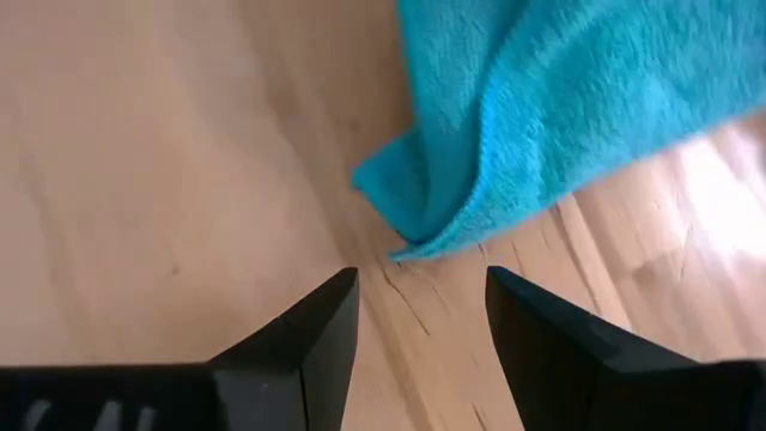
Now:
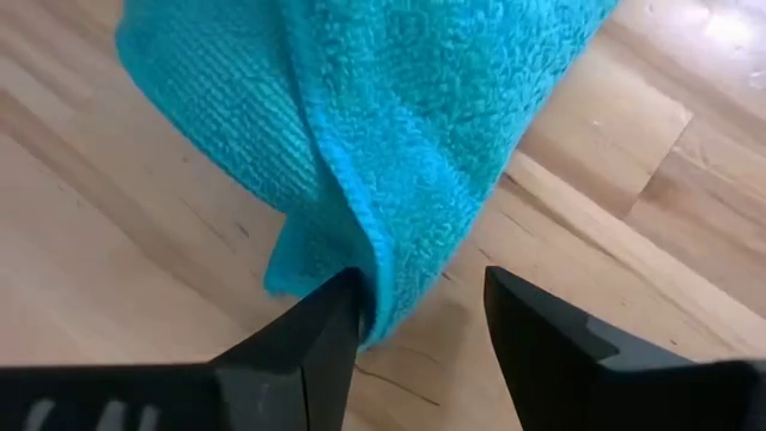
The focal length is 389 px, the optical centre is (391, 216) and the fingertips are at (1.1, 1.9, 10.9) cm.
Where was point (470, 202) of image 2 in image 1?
[536, 202]
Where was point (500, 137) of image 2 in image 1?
[580, 171]
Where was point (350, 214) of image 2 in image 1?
[474, 150]
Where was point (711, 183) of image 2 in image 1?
[676, 292]
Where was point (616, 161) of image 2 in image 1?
[629, 240]
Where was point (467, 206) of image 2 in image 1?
[534, 206]
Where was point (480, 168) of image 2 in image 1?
[554, 182]
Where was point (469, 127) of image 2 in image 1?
[567, 150]
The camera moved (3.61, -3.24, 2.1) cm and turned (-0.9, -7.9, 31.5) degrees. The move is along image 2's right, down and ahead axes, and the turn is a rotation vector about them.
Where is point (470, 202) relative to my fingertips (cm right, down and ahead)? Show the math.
Match in image 1: (536, 202)
Lens distortion: small
With the camera's turn undone = (536, 202) rotated by (0.9, 7.9, -31.5) degrees = (565, 102)
Disparity in y = 102 - 202 = -100 px
Pixels from centre = 102 - 216 = -114 px
Depth = (focal length · move down - pixels from centre · move ahead) / disparity = (389 · (-3.24) - (-114) · 2.1) / (-100) = (-1260.36 - (-239.4)) / (-100) = -1020.96 / (-100) = 10.2 cm
Right of the camera = (x - centre x) · depth / focal length = (470 - 391) · 10.2 / 389 = 2.1 cm
Down from the camera = (y - centre y) · depth / focal length = (202 - 216) · 10.2 / 389 = -0.4 cm
Offset = (right, down, depth) - fingertips = (2.1, -0.4, 10.2) - (1.1, 1.9, 10.9) = (1.0, -2.3, -0.7) cm
Between the fingers? no
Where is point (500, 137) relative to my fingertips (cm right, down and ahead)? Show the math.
Match in image 1: (580, 171)
Lens distortion: small
With the camera's turn undone = (580, 171) rotated by (0.9, 7.9, -31.5) degrees = (591, 47)
Disparity in x = 591 - 500 = 91 px
Pixels from centre = 591 - 391 = 200 px
Depth = (focal length · move right - pixels from centre · move ahead) / disparity = (389 · 3.61 - 200 · 2.1) / 91 = (1404.29 - 420) / 91 = 984.29 / 91 = 10.8 cm
Right of the camera = (x - centre x) · depth / focal length = (500 - 391) · 10.8 / 389 = 3.0 cm
Down from the camera = (y - centre y) · depth / focal length = (137 - 216) · 10.8 / 389 = -2.2 cm
Offset = (right, down, depth) - fingertips = (3.0, -2.2, 10.8) - (1.1, 1.9, 10.9) = (1.9, -4.1, -0.1) cm
Between the fingers? no
